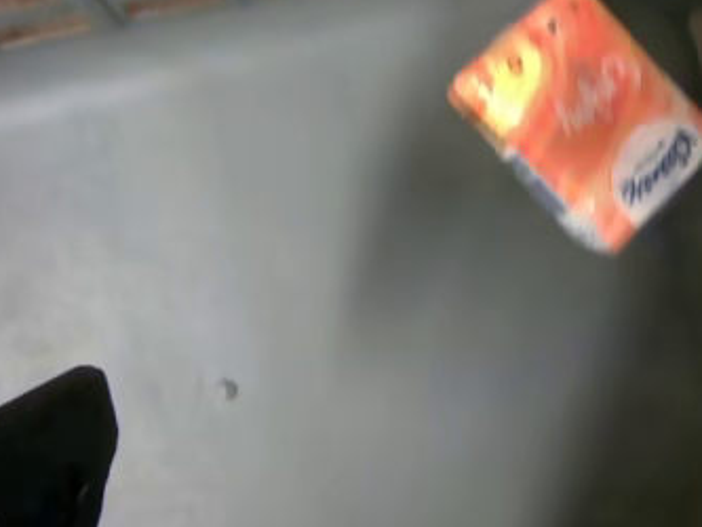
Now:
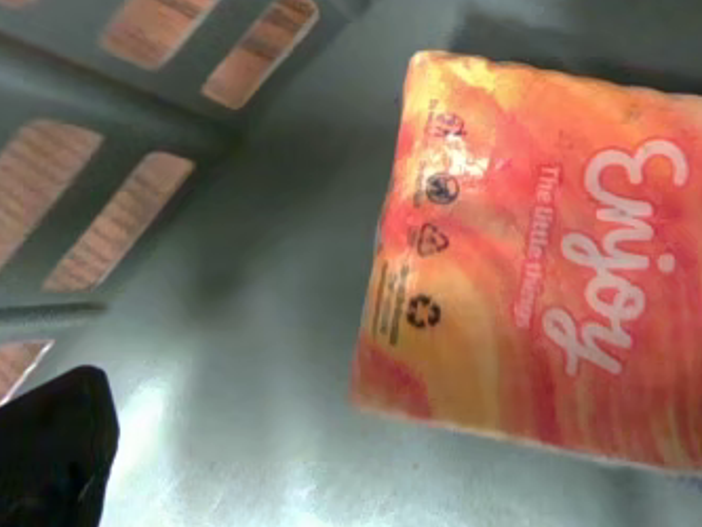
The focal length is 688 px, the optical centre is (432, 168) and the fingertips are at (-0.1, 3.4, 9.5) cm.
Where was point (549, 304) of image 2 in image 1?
[561, 96]
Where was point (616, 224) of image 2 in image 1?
[602, 84]
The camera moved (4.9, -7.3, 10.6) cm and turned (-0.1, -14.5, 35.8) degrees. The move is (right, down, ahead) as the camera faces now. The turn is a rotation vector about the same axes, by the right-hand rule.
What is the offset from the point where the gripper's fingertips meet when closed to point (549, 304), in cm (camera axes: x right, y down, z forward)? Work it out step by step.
Same point in image 1: (561, 96)
Lens distortion: small
Without the rotation = (561, 96) rotated by (0.1, 14.5, -35.8) degrees = (668, -32)
Disparity in y = -32 - 304 = -336 px
Pixels from centre = -32 - 168 = -200 px
Depth = (focal length · move down - pixels from centre · move ahead) / disparity = (688 · (-7.3) - (-200) · 10.6) / (-336) = (-5022.4 - (-2120)) / (-336) = -2902.4 / (-336) = 8.6 cm
Right of the camera = (x - centre x) · depth / focal length = (549 - 432) · 8.6 / 688 = 1.5 cm
Down from the camera = (y - centre y) · depth / focal length = (304 - 168) · 8.6 / 688 = 1.7 cm
Offset = (right, down, depth) - fingertips = (1.5, 1.7, 8.6) - (-0.1, 3.4, 9.5) = (1.6, -1.7, -0.9) cm
Between the fingers? no
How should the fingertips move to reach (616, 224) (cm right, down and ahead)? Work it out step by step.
Same point in image 1: (602, 84)
Lens distortion: small
Without the rotation = (602, 84) rotated by (0.1, 14.5, -35.8) degrees = (698, -71)
Disparity in y = -71 - 224 = -295 px
Pixels from centre = -71 - 168 = -239 px
Depth = (focal length · move down - pixels from centre · move ahead) / disparity = (688 · (-7.3) - (-239) · 10.6) / (-295) = (-5022.4 - (-2533.4)) / (-295) = -2489 / (-295) = 8.4 cm
Right of the camera = (x - centre x) · depth / focal length = (616 - 432) · 8.4 / 688 = 2.2 cm
Down from the camera = (y - centre y) · depth / focal length = (224 - 168) · 8.4 / 688 = 0.7 cm
Offset = (right, down, depth) - fingertips = (2.2, 0.7, 8.4) - (-0.1, 3.4, 9.5) = (2.3, -2.7, -1.1) cm
Between the fingers? no
